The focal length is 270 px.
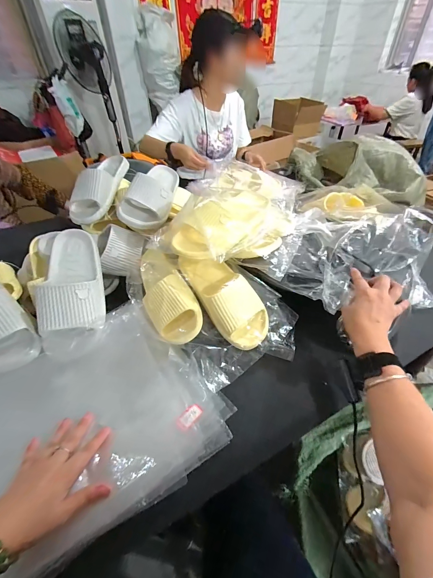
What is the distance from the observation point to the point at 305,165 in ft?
3.629

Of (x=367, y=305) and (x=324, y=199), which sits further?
(x=324, y=199)

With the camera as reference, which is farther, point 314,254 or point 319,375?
point 314,254

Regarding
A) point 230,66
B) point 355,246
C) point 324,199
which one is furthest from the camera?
point 230,66

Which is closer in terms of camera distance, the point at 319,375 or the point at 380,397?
the point at 380,397

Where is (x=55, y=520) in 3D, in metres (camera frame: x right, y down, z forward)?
(-0.186, 0.268, 0.304)

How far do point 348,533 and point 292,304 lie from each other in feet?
1.961

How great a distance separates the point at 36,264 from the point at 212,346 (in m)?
0.442

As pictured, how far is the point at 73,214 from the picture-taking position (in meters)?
0.696

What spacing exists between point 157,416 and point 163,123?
113.7cm

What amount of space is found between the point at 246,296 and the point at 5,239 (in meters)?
0.922

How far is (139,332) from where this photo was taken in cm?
52.8

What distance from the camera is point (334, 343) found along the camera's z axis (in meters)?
0.498

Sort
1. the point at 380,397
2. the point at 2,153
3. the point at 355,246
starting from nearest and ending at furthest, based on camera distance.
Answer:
the point at 380,397 → the point at 355,246 → the point at 2,153

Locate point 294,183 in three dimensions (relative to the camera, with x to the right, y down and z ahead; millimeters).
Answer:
(316, -420, 1081)

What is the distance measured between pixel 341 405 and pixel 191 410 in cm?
25.3

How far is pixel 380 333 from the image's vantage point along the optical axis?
41.1 cm

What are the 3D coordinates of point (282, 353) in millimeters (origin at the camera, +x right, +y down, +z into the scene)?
(128, 127, 507)

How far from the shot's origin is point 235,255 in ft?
1.695

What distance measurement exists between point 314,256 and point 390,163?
0.862 metres

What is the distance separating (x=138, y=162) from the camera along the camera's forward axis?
1.254 meters

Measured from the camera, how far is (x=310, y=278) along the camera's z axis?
51.5cm

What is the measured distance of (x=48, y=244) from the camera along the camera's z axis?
59.7 centimetres
